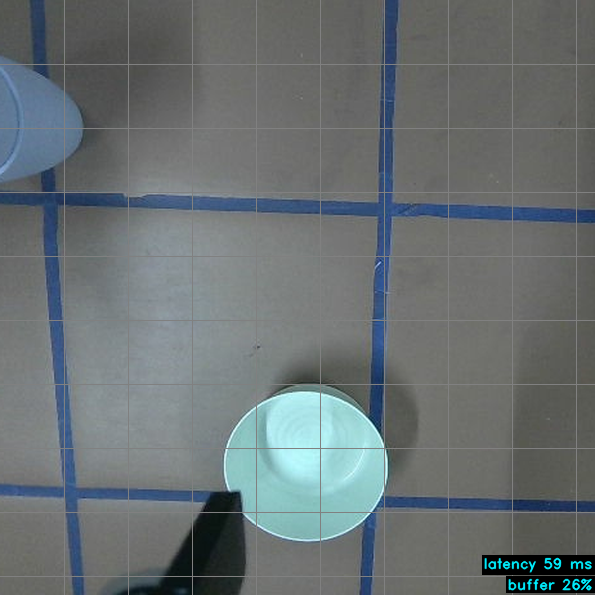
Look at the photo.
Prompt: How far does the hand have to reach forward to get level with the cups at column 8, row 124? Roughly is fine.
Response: About 7 inches along the axis.

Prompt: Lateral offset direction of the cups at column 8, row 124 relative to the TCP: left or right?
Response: Left, I think.

